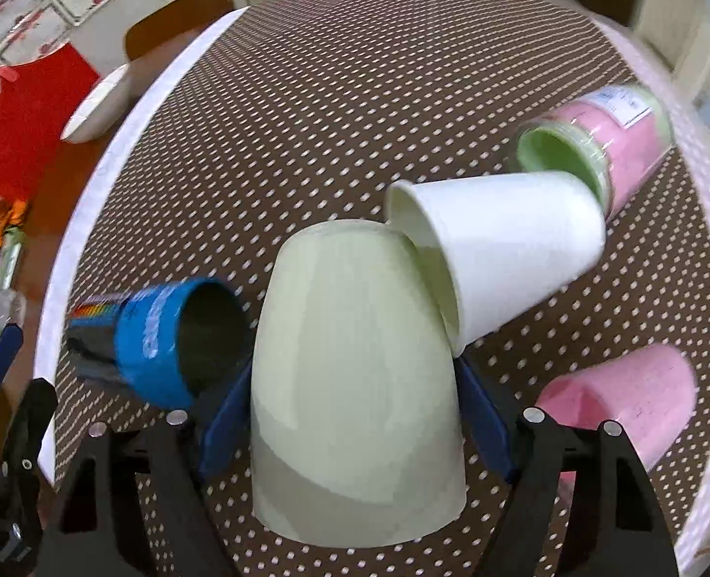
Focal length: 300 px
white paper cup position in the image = (x=496, y=249)
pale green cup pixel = (x=354, y=381)
